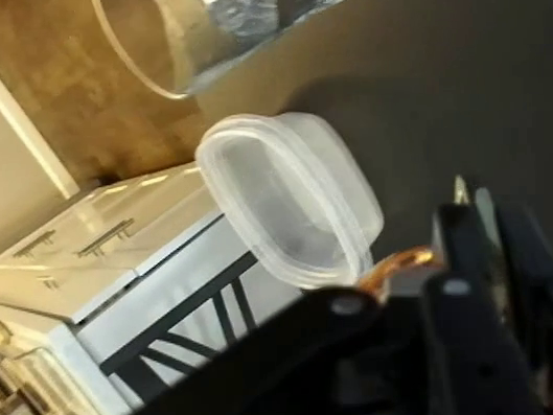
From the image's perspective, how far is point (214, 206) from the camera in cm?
177.8

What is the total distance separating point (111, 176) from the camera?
3.766 m

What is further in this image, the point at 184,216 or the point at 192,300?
the point at 184,216

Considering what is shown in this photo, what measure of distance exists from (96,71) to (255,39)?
277.5 centimetres

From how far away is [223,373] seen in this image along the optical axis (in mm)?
106

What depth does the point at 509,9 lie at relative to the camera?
428 mm

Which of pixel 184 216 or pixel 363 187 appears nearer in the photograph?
pixel 363 187

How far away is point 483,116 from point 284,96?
0.215 metres

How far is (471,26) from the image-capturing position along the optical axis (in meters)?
0.458

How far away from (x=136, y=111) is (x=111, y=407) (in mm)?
1719

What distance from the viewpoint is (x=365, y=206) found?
2.127 feet

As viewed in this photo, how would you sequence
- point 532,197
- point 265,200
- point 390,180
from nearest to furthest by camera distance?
point 532,197, point 390,180, point 265,200

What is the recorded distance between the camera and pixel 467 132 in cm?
51.7

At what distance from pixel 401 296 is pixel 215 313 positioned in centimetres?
136.3

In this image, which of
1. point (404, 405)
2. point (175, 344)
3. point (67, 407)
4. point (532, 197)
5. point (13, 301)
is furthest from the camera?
point (13, 301)

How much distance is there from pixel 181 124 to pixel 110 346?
58.64 inches

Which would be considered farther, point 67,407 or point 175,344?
point 67,407

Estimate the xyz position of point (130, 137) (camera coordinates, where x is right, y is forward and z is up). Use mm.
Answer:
(-608, 3287, 296)

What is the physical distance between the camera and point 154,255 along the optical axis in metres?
1.643

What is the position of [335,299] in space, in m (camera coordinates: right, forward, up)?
(0.009, 0.121, -0.014)

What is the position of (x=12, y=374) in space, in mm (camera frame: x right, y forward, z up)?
(-712, 2174, -453)

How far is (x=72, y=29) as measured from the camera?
304.4cm

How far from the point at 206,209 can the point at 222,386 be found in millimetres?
1674
